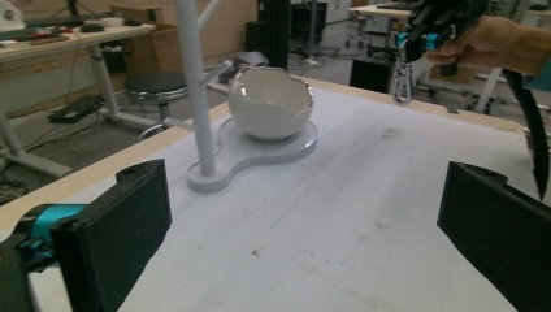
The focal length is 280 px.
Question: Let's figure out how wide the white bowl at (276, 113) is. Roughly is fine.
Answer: Best guess: 13 cm.

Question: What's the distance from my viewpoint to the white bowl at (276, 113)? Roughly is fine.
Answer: About 40 cm from the camera.

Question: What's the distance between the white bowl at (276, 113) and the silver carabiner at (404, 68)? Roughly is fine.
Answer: My estimate is 17 cm.

